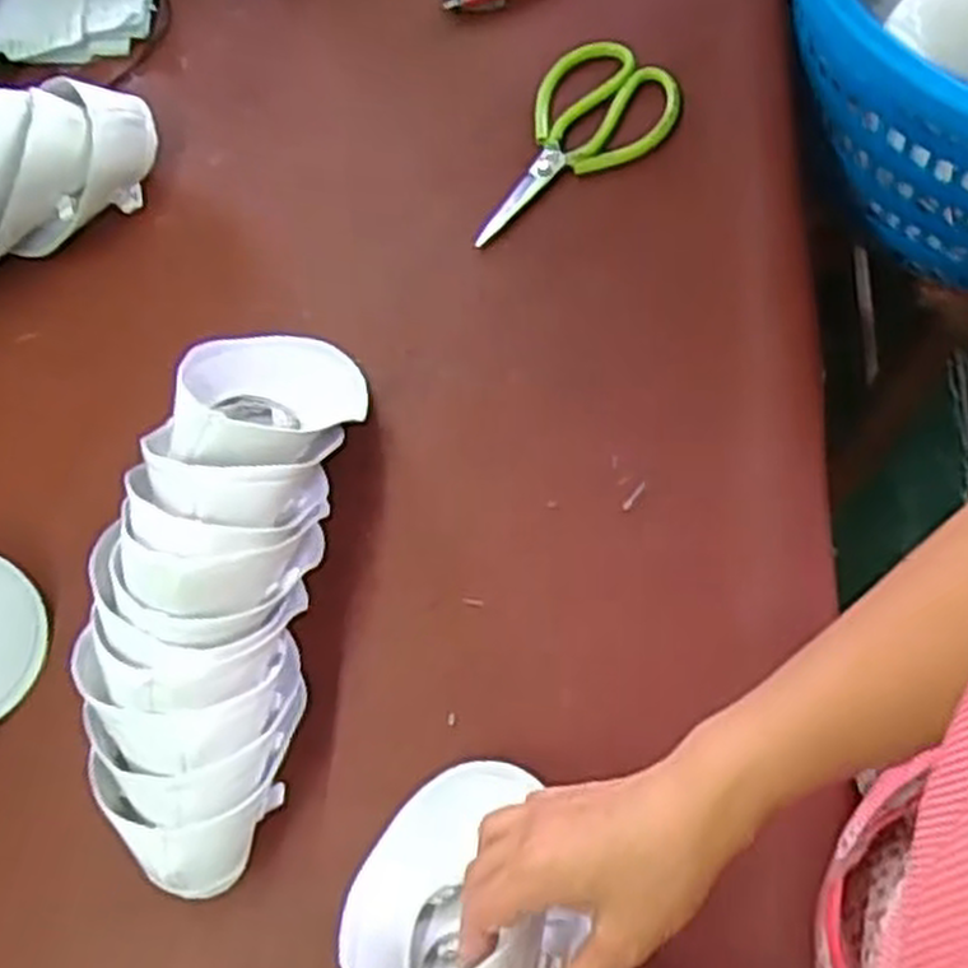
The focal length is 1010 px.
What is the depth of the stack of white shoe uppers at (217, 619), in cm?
62.1
